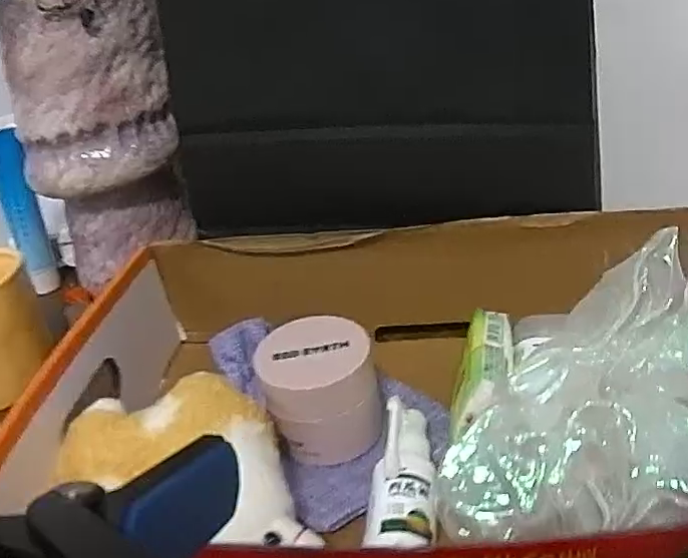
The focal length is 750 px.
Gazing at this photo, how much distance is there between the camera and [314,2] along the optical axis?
39.3cm

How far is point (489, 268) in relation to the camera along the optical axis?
1.364ft

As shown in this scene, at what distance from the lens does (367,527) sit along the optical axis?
286 mm

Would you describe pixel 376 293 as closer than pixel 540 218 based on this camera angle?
No

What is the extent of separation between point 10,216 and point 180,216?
0.155 metres

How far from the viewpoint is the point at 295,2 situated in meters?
0.397

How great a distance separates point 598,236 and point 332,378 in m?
0.171

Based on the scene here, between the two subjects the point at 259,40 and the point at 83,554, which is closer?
the point at 83,554

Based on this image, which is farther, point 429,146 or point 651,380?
point 429,146

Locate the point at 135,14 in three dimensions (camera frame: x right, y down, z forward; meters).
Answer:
(-0.148, -0.178, 0.477)

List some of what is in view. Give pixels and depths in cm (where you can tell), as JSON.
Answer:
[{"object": "little spray bottle", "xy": [405, 483], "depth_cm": 29.5}, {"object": "green packet", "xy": [483, 358]}, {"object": "purple cloth", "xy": [333, 483], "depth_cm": 33.5}, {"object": "pink jar", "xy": [323, 378], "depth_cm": 33.2}]

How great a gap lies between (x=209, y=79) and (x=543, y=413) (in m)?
0.292

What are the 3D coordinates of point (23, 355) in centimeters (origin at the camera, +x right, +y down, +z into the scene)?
(-21.3, 4.9, 45.8)

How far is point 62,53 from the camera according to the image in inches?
18.00

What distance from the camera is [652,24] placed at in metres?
0.446

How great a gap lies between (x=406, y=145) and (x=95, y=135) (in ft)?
0.726

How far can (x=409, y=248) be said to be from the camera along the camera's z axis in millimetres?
419

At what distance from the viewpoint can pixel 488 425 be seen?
0.254 meters
